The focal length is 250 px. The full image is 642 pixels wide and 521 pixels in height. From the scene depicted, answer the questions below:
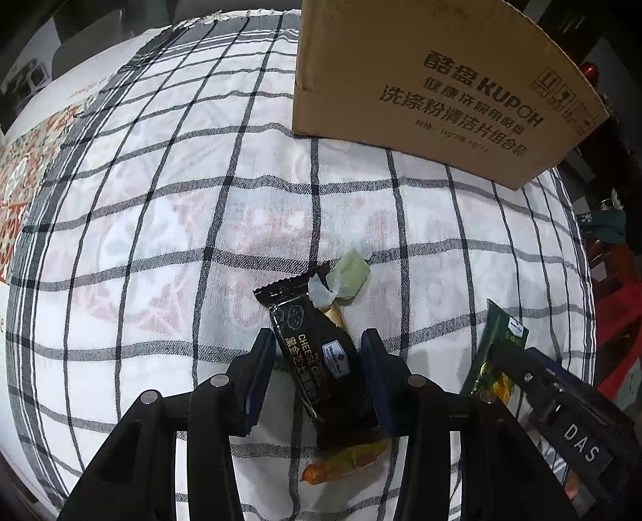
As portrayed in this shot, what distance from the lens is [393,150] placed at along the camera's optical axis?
0.17m

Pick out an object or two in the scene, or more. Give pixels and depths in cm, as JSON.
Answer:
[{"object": "checked cloth", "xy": [161, 241], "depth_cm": 13.0}, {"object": "orange wrapped sweet", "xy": [341, 461], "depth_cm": 9.4}, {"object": "pale green wrapped candy", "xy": [349, 277], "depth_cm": 12.4}, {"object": "black cheese cracker packet", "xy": [317, 361], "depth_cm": 11.6}]

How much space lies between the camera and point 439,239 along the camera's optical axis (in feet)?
0.51

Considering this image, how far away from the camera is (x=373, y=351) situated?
9.7cm

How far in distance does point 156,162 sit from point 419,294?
0.687 ft

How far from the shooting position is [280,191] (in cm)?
14.8

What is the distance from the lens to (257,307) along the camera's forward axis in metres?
0.13

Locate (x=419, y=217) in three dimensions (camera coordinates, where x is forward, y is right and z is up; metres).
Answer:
(0.158, 0.071, 0.039)

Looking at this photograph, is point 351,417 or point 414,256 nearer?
point 351,417

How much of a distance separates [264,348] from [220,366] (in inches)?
1.42

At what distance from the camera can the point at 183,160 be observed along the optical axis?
14.7 cm

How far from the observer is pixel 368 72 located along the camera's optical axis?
103 mm

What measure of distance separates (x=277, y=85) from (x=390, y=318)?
0.22 metres

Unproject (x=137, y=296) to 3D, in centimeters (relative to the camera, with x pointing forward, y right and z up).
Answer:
(11.9, -10.9, -1.5)

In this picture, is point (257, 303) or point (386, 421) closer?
point (386, 421)

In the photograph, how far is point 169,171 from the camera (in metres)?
0.14

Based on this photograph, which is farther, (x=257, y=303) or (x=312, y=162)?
(x=312, y=162)

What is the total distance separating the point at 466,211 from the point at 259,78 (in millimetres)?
227
